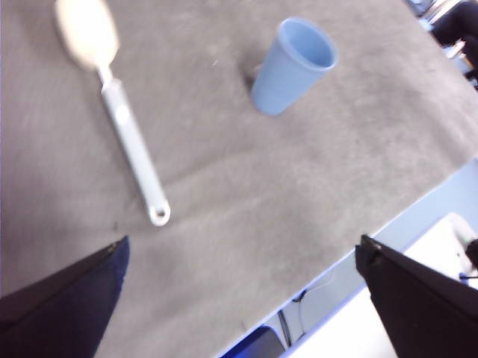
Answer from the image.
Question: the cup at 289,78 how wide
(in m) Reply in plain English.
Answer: The real width of the cup at 289,78 is roughly 0.069 m.

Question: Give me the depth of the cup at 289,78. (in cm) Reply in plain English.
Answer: From where the picture was taken, the cup at 289,78 is about 41.1 cm away.

